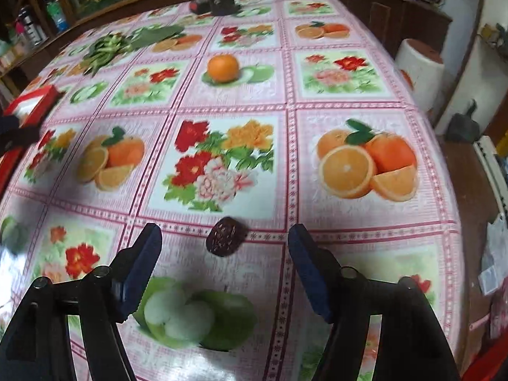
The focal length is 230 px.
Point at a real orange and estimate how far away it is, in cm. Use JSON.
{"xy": [223, 68], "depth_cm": 22.5}
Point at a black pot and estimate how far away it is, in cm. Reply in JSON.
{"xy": [222, 2], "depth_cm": 36.8}
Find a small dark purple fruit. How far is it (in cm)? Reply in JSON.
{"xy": [224, 236], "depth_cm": 14.8}
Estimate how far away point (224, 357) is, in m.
0.101
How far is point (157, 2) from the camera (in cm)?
97.6
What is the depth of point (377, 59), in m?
0.209
